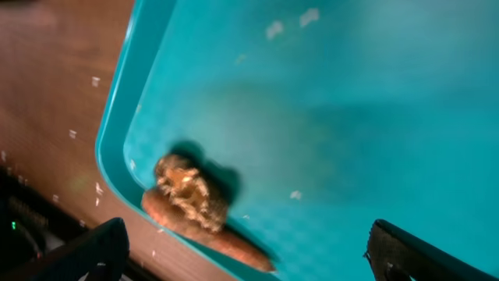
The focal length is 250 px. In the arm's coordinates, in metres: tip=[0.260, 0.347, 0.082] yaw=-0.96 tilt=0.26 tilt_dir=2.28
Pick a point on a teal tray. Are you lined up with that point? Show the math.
Teal tray: at (326, 96)
Going straight down, the gripper lands at: (281, 135)
Gap right in the picture ~ 0.026 m
Gap up in the picture ~ 0.030 m
Picture right, in the arm's axes = (cos(yaw), sin(yaw)) = (cos(-0.96), sin(-0.96)) = (0.574, -0.819)
Picture up, in the arm's axes = (-sin(yaw), cos(yaw)) = (0.819, 0.574)
Move = gap right * picture right + gap up * picture up = 0.026 * (0.574, -0.819) + 0.030 * (0.819, 0.574) = (0.039, -0.004) m
Target = tip + move = (0.260, 0.347) + (0.039, -0.004) = (0.299, 0.343) m
Length of the move = sqrt(0.039**2 + (-0.004)**2) = 0.039 m
Lined up (within 0.02 m)? 0.039 >= 0.02, so no
